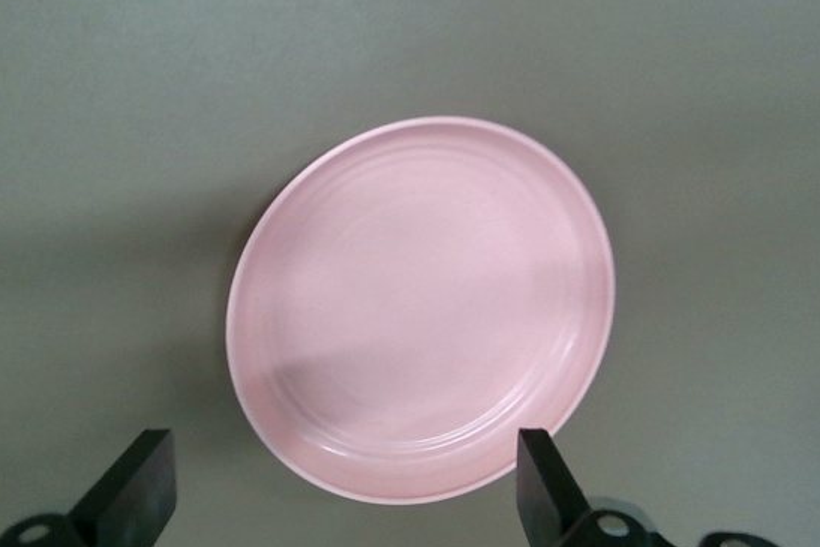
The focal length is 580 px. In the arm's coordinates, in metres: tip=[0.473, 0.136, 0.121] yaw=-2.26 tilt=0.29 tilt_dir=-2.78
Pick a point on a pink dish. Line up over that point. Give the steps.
Pink dish: pixel (420, 312)
Going straight down, the gripper lands at: (298, 295)
Gap right in the image: about 0.062 m
Gap up in the image: about -0.016 m
Image right, in the arm's axes = (cos(yaw), sin(yaw)) = (cos(-2.26), sin(-2.26)) = (-0.636, -0.772)
Image up, in the arm's axes = (-sin(yaw), cos(yaw)) = (0.772, -0.636)
Move = gap right * image right + gap up * image up = 0.062 * (-0.636, -0.772) + (-0.016) * (0.772, -0.636) = (-0.052, -0.038) m
New position = tip + move = (0.473, 0.136) + (-0.052, -0.038) = (0.421, 0.098) m
Length of the move = sqrt((-0.052)^2 + (-0.038)^2) = 0.064 m
Lined up to begin with (within 0.02 m)? 0.064 >= 0.02, so no
